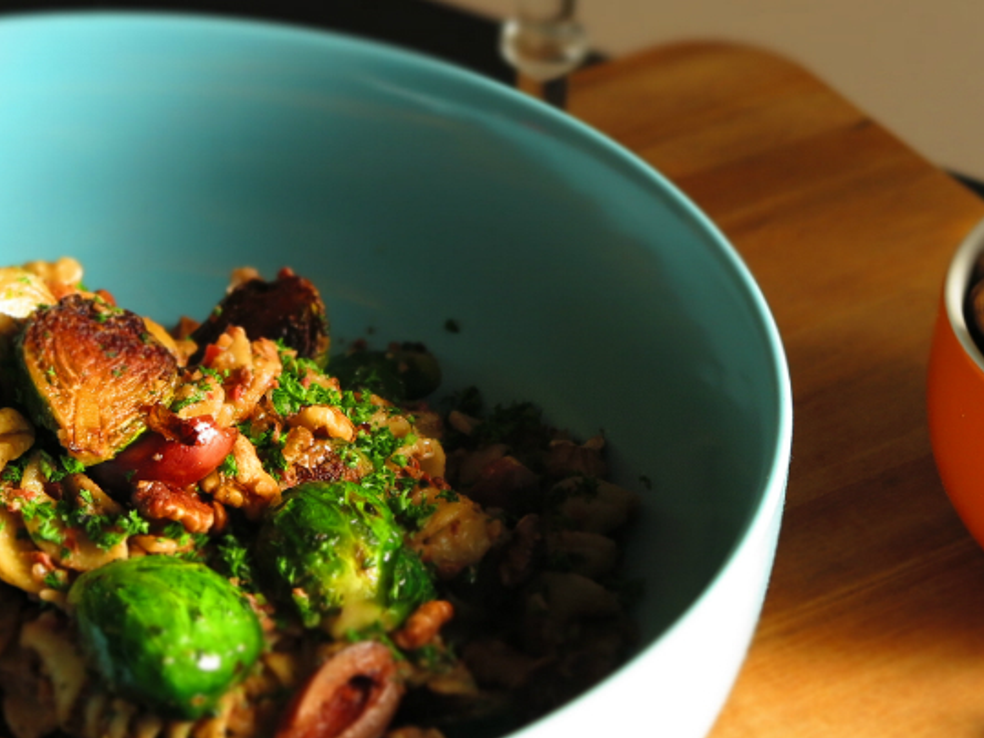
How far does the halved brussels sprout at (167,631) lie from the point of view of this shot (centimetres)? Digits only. 52.7
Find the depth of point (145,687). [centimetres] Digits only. 52.9
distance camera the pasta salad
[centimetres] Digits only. 56.6
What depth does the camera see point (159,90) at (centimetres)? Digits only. 70.5
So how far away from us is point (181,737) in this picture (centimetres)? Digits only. 53.6
